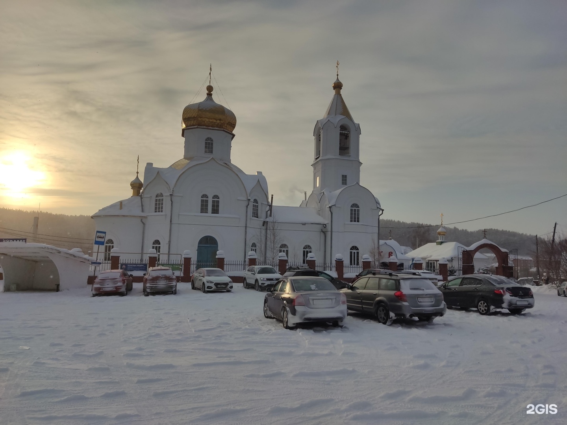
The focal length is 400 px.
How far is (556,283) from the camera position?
96.3 feet

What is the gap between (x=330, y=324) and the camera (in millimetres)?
10398

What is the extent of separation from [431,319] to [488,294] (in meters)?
3.21

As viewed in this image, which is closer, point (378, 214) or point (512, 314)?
point (512, 314)

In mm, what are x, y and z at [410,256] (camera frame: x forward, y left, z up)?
(55438, -17642, -6154)

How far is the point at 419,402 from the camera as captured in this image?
490 cm

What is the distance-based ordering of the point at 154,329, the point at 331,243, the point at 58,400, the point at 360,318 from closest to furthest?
the point at 58,400 < the point at 154,329 < the point at 360,318 < the point at 331,243

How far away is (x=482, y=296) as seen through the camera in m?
13.1

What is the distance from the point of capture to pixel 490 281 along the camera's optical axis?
1330 cm

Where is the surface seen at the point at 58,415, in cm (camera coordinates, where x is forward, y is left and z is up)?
(434, 245, -221)

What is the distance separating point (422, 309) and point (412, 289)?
0.55 meters

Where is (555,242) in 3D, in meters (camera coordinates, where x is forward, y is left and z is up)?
(46.03, -31.41, -3.47)

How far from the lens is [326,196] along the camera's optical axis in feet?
118

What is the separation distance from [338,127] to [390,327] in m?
29.5

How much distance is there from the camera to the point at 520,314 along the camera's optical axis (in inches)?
517

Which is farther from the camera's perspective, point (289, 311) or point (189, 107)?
point (189, 107)

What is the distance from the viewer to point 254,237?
32.4 m

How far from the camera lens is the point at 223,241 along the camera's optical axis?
30516 mm

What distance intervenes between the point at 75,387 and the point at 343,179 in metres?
33.9

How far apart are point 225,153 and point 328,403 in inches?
1280

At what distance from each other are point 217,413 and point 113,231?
95.8ft

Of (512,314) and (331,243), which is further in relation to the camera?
(331,243)

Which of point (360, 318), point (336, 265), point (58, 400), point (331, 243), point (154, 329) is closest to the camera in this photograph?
point (58, 400)
